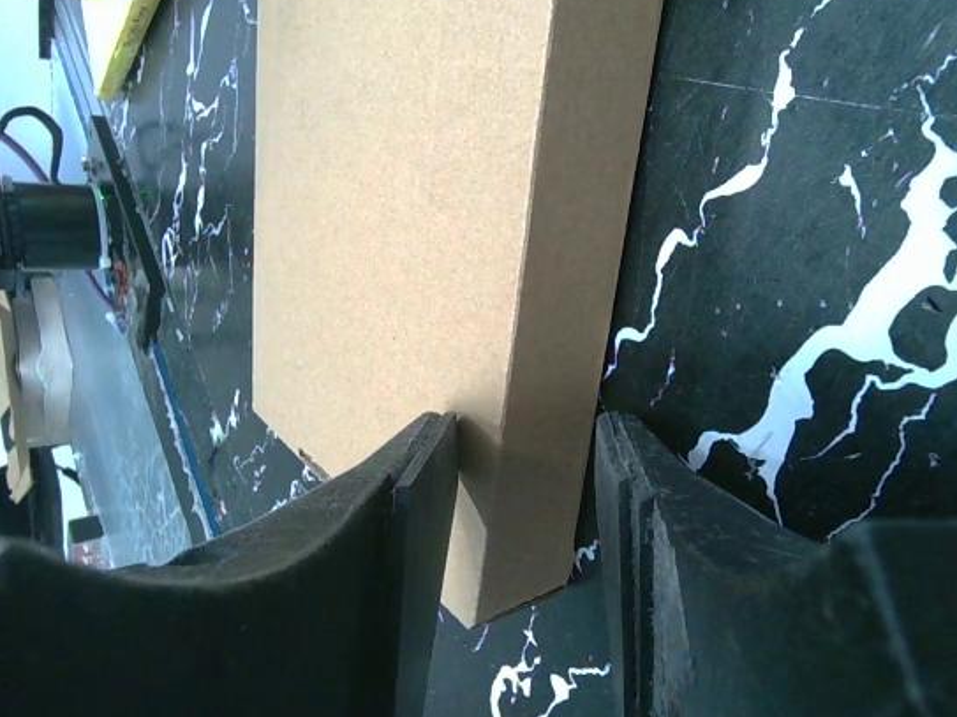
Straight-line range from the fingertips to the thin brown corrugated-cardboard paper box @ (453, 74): 73 mm.
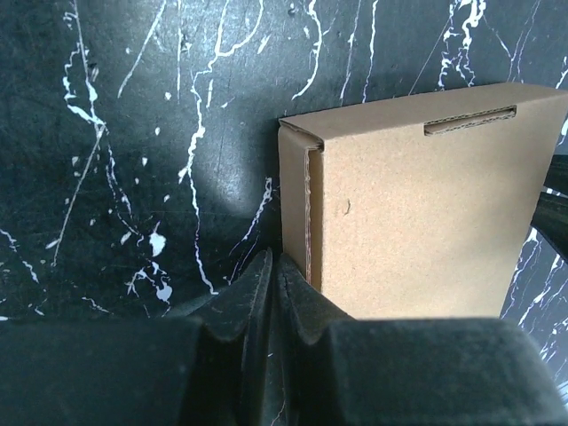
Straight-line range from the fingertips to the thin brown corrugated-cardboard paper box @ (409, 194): 61 mm.
